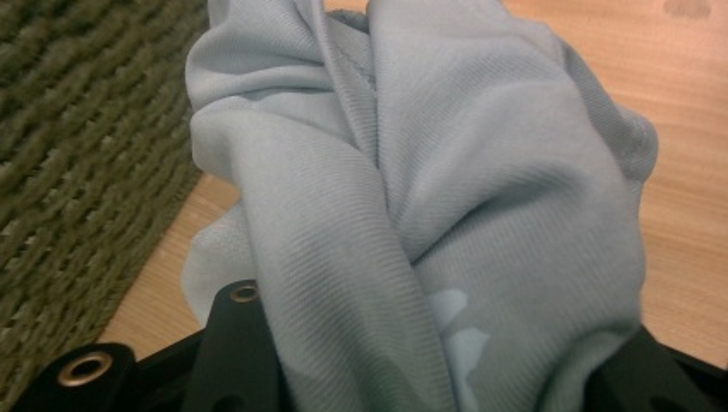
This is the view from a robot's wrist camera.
Can you measure the basket wall near <78, 155> to pixel <117, 302>?
0.08m.

Does the basket wall near <78, 155> lie farther from the camera than the cloth near <479, 172>?
Yes.

Please compute the straight-line distance between the cloth near <479, 172> and pixel <237, 143>.
0.05m.

Calculate the distance from pixel <404, 187> to pixel <301, 158>.
0.02m.

